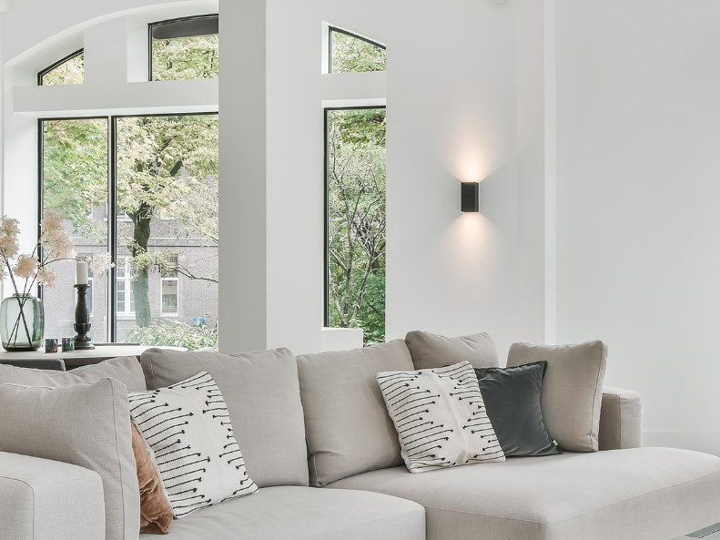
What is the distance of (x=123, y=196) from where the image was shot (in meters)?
7.78

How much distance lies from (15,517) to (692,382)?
14.8 feet

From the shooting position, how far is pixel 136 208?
774cm

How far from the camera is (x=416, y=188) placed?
21.4 feet

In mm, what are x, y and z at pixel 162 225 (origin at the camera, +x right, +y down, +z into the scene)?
(-1441, -326, 7691)

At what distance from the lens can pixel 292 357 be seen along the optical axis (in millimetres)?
3634

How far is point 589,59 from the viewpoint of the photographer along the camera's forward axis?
6.13m

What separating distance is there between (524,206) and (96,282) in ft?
11.4

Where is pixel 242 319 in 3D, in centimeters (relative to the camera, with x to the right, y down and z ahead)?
(-50, 22, 444)

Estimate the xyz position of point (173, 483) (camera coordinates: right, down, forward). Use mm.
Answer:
(-533, 622, 2972)

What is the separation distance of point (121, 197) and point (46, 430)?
17.5 ft

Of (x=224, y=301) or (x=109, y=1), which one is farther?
(x=109, y=1)

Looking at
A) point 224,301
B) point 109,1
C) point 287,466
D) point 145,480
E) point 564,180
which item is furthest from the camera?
point 109,1

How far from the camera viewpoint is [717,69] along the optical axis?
230 inches

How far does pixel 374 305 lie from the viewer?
269 inches

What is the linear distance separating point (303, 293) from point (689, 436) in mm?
2747

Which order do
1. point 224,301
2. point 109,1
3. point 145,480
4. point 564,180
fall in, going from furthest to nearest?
point 109,1, point 564,180, point 224,301, point 145,480

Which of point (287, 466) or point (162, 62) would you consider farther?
point (162, 62)

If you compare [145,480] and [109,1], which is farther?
[109,1]

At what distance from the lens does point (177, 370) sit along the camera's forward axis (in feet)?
10.9

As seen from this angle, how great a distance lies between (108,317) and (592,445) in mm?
4901

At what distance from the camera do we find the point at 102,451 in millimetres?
2577

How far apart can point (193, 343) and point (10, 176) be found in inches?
72.1
